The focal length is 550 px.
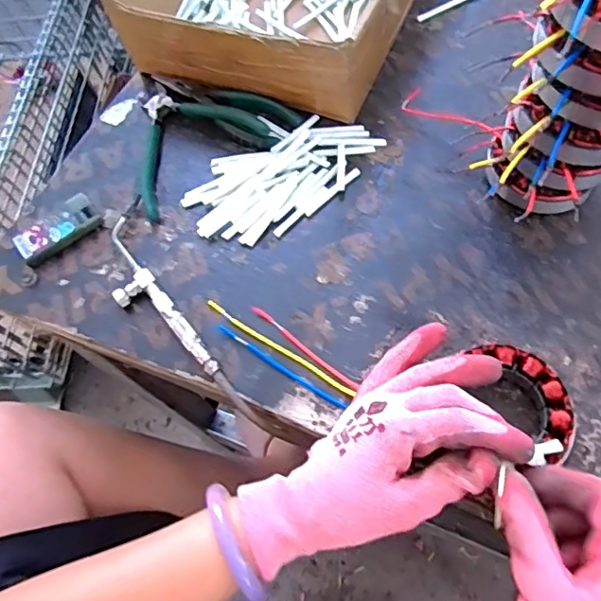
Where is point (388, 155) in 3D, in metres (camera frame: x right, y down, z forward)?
(0.079, -0.129, 0.473)

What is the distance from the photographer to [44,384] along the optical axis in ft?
3.032

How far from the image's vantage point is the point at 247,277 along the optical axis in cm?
43.8

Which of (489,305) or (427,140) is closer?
(489,305)

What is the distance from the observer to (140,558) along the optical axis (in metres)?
0.318

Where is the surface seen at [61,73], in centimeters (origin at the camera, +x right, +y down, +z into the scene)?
(-39.5, -38.0, 92.0)

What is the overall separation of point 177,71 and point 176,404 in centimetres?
39.9

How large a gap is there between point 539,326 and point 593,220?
106 millimetres

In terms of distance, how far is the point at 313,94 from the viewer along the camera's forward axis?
1.554ft

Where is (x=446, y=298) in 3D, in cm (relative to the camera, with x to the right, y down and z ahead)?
(11.0, -0.2, 40.8)

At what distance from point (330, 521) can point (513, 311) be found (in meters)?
0.199

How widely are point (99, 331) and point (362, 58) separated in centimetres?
30.7

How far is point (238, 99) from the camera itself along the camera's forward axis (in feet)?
1.674

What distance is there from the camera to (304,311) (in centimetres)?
41.8

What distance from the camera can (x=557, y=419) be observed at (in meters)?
0.334

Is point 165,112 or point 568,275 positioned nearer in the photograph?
point 568,275

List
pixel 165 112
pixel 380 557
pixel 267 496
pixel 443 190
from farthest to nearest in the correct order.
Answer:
pixel 380 557
pixel 165 112
pixel 443 190
pixel 267 496

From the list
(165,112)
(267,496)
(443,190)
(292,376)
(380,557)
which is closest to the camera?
(267,496)

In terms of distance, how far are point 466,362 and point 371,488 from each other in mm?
95

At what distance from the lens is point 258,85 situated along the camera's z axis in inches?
19.40

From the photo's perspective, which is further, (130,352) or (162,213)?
(162,213)

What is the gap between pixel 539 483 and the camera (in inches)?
12.08

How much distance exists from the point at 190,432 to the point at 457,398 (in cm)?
76.6
